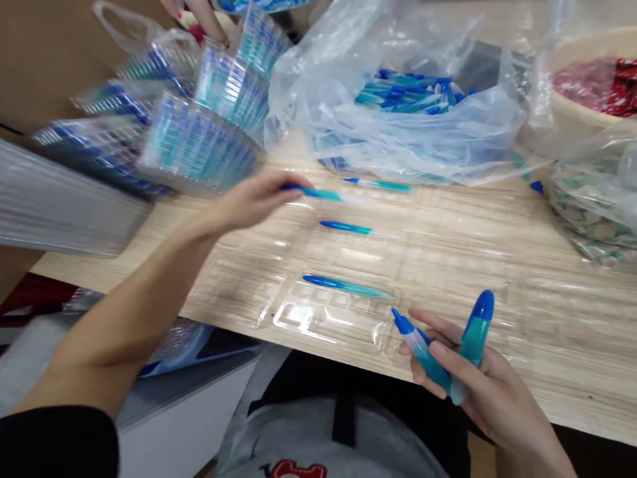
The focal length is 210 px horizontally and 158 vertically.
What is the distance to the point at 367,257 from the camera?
31.3 centimetres

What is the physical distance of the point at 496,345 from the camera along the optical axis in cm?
22.4

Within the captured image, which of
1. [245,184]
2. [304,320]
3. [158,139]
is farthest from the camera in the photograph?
[158,139]

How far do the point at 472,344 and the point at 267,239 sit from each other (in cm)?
32.4

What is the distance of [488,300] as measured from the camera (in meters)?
0.156

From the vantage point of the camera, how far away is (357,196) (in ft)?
1.159

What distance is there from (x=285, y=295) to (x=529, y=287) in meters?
0.332

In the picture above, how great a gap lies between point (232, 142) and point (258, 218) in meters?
0.249

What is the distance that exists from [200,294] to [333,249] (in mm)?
218

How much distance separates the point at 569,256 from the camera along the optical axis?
244 millimetres

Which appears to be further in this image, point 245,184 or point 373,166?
point 373,166

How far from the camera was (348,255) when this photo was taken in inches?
12.59

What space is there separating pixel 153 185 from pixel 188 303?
0.923 feet

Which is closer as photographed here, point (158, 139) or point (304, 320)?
point (304, 320)

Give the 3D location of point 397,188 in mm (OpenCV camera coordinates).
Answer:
(134, -114, 342)

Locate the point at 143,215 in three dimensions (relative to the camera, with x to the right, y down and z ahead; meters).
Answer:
(-0.329, -0.060, 0.461)

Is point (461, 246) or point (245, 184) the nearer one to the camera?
point (245, 184)

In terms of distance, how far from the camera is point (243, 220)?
0.230 metres

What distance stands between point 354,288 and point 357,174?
0.265m

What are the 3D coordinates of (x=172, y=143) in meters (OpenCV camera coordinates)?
(-0.199, -0.174, 0.327)

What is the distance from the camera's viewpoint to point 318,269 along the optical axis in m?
0.318

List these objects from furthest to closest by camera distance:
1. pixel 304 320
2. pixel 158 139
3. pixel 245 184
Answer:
pixel 158 139 → pixel 304 320 → pixel 245 184

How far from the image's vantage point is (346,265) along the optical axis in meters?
0.313
